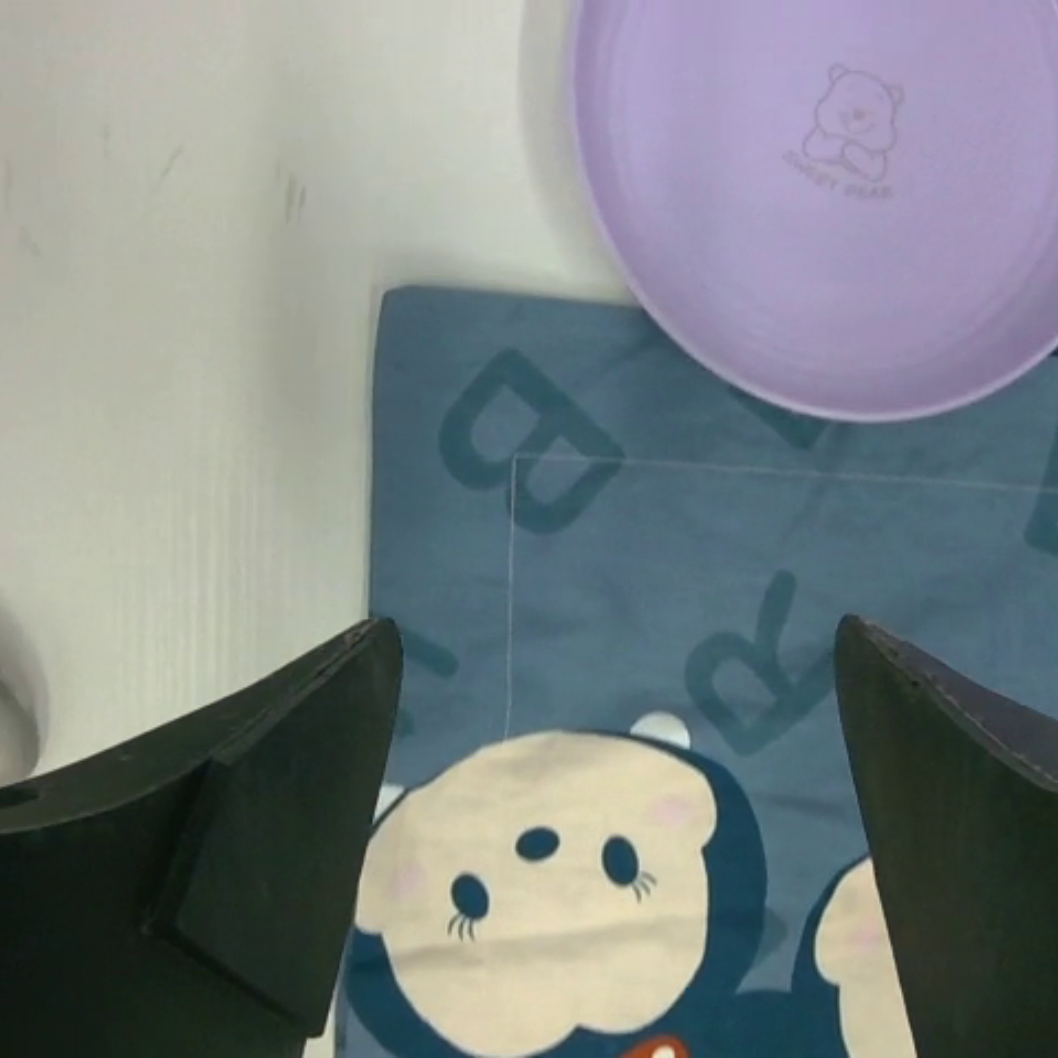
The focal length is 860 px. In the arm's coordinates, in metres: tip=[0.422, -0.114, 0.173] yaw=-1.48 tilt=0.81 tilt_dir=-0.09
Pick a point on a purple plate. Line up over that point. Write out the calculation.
Purple plate: pixel (869, 203)
Spot straight below the gripper: (539, 554)
Error right in the picture ~ 0.114 m
Error up in the picture ~ 0.120 m
Picture right, in the arm's axes = (cos(yaw), sin(yaw)) = (cos(-1.48), sin(-1.48)) = (0.091, -0.996)
Picture up, in the arm's axes = (-sin(yaw), cos(yaw)) = (0.996, 0.091)
Move = error right * picture right + error up * picture up = 0.114 * (0.091, -0.996) + 0.120 * (0.996, 0.091) = (0.130, -0.103) m
Goal = tip + move = (0.422, -0.114) + (0.130, -0.103) = (0.552, -0.217) m
Distance to move = sqrt(0.130**2 + (-0.103)**2) = 0.166 m
Lined up before the move (within 0.02 m)? 0.166 >= 0.02, so no
